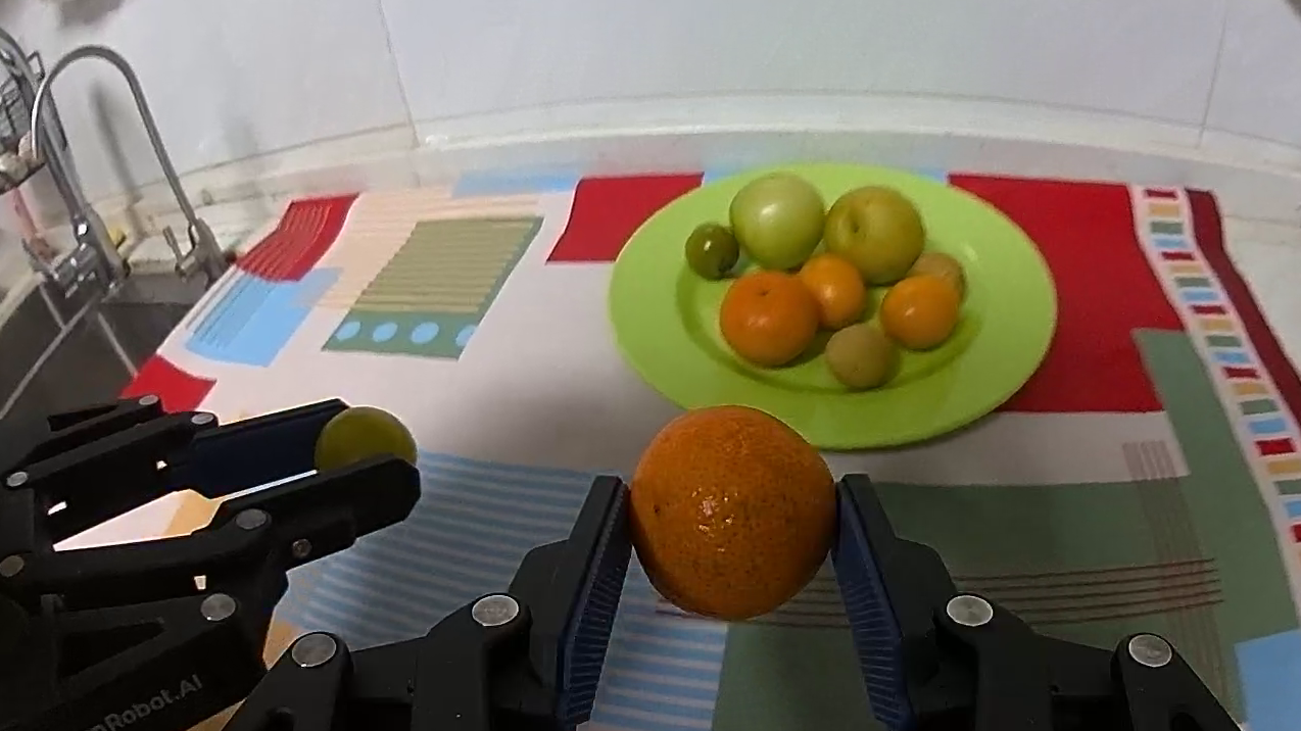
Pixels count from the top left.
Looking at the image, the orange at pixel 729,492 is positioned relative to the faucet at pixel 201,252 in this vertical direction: down.
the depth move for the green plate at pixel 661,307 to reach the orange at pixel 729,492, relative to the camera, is closer
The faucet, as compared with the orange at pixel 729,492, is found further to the left in the image.
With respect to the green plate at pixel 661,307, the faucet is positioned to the left in the frame.
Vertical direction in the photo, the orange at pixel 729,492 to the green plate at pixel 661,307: up.
